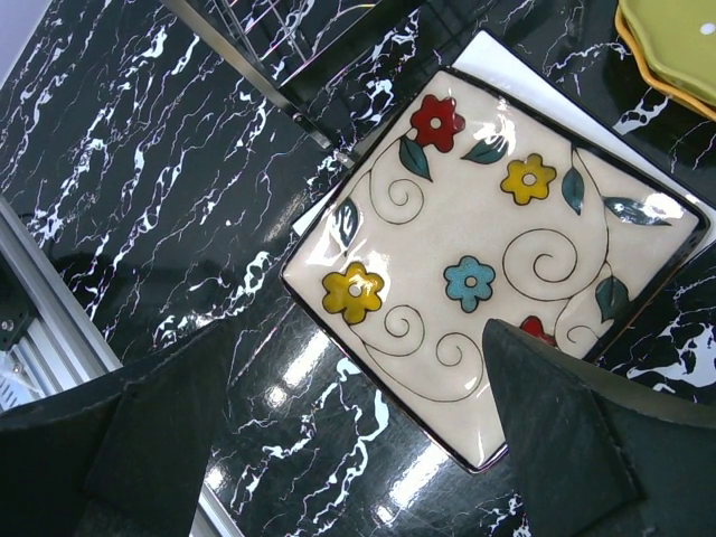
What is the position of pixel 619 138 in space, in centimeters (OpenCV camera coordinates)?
(16.7, -8.8, 28.1)

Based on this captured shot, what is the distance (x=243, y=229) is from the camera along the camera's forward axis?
428mm

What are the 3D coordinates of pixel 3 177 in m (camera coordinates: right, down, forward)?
(-0.494, -0.132, 0.597)

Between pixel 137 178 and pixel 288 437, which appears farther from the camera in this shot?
pixel 137 178

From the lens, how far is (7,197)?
1.929ft

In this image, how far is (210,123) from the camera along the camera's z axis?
46.2 cm

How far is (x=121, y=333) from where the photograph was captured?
18.64 inches

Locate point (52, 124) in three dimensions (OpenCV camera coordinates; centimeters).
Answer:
(-40.8, -19.5, 57.0)

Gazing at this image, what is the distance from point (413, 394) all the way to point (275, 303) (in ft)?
0.54

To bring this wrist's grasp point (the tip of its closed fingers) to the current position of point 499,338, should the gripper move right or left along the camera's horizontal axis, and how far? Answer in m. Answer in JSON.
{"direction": "right", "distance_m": 0.043}

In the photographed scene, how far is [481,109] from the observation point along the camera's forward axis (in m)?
0.31

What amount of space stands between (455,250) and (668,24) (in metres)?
0.20

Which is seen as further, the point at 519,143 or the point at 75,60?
the point at 75,60

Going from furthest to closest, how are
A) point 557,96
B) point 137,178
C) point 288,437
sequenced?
point 137,178
point 288,437
point 557,96

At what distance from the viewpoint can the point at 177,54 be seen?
0.50m

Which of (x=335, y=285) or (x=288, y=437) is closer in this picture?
(x=335, y=285)

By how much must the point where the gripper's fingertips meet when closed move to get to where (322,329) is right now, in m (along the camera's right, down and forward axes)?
(-0.028, 0.023, 0.181)

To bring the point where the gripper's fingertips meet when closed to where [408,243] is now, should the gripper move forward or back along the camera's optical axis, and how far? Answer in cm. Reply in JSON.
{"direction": "forward", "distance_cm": 17.3}

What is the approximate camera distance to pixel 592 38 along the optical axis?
326 millimetres

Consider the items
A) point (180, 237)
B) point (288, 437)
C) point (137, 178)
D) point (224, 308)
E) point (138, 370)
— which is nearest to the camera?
point (138, 370)

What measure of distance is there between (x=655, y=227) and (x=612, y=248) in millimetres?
26

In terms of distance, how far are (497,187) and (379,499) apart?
0.25m

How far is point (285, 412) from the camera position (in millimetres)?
385

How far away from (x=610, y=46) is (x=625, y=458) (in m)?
0.35

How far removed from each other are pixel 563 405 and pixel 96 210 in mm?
563

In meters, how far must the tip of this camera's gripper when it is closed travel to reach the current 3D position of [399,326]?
0.17

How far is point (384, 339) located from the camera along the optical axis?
1.035 feet
